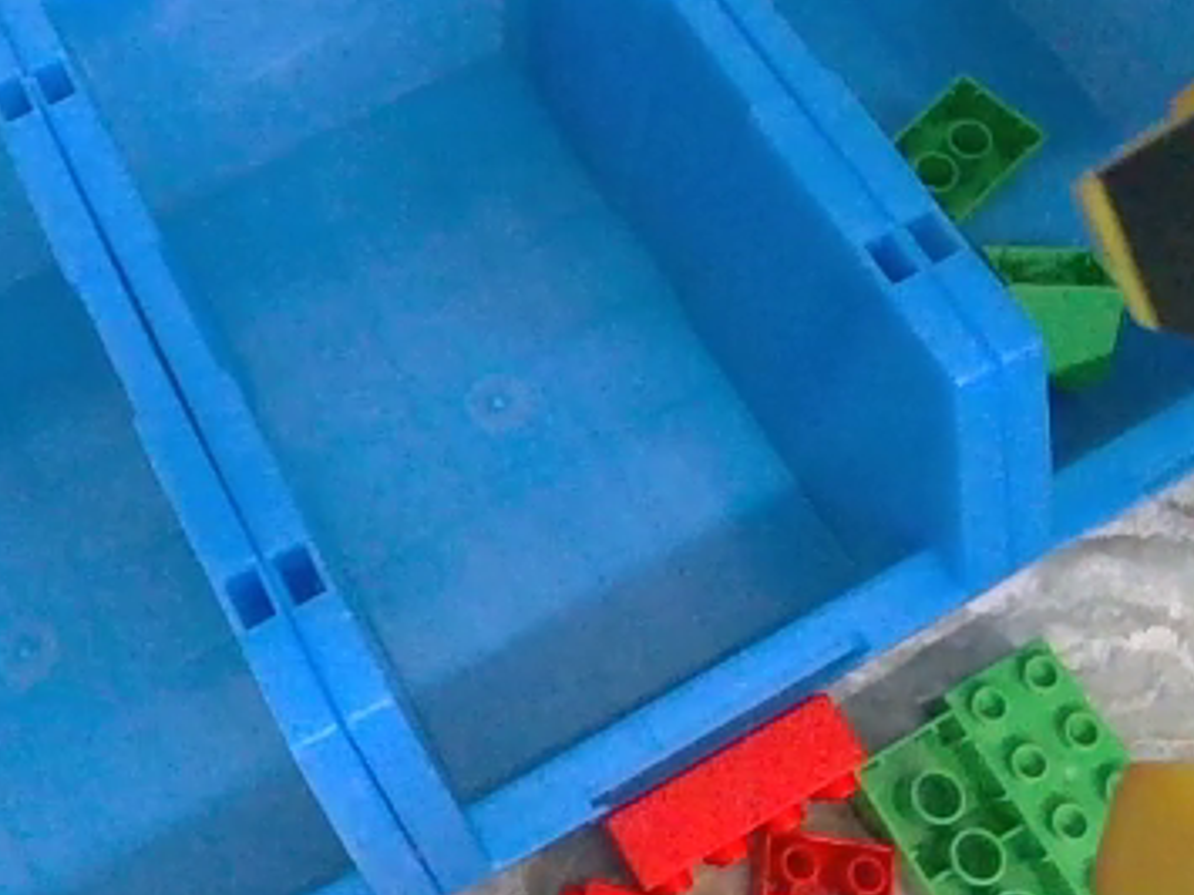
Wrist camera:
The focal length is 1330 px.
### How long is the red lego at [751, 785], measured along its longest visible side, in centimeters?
approx. 6.4 cm

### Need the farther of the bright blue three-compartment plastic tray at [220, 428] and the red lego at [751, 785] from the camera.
the red lego

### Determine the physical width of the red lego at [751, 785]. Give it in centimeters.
approx. 1.9 cm

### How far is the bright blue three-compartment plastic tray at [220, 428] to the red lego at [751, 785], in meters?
approx. 0.158 m

